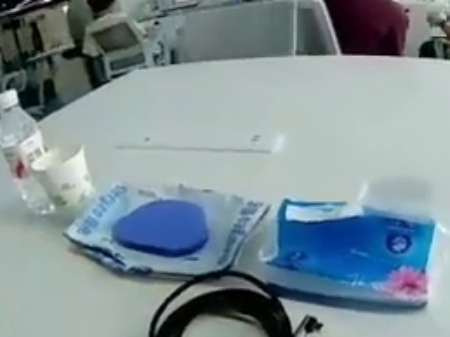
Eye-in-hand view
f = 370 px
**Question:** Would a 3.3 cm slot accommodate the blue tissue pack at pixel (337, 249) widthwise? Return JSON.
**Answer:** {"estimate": false}

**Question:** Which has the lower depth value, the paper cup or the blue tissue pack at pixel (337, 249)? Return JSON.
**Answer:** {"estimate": "blue tissue pack"}

